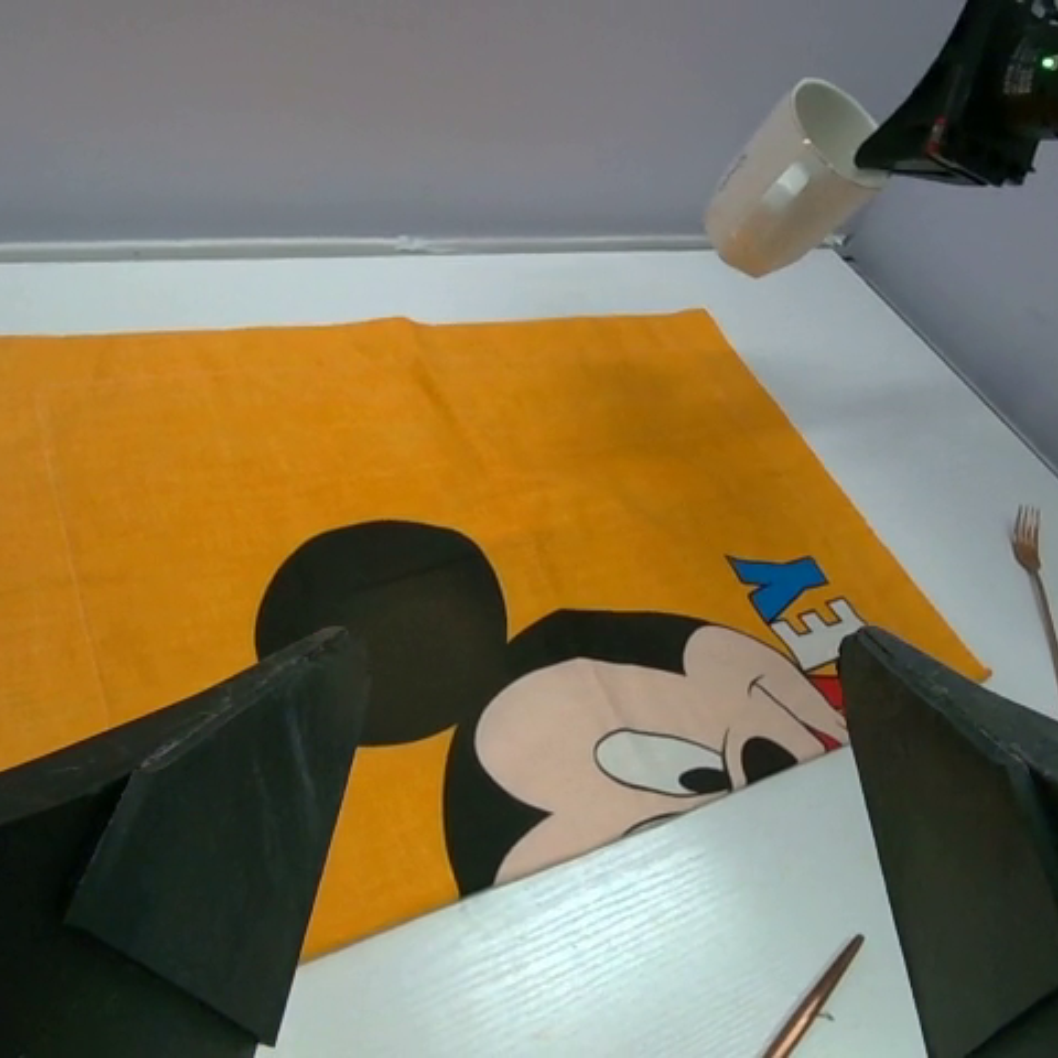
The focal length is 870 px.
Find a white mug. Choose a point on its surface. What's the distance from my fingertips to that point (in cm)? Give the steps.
Where the fingertips would meet: pixel (602, 635), depth ≈ 14.9 cm
White mug: pixel (794, 186), depth ≈ 52.8 cm
Forward = object depth - fingertip depth = 52.8 - 14.9 = 37.9 cm
Right of the fingertips ≈ 10.3 cm
Down from the fingertips ≈ -23.5 cm
Total distance = √(forward² + right² + down²) = √(37.9² + 10.3² + (-23.5)²) = 45.8 cm
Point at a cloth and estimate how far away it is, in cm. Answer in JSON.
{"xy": [598, 567], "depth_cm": 55.1}
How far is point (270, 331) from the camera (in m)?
0.596
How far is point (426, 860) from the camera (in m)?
0.403
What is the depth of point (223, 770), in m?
0.099
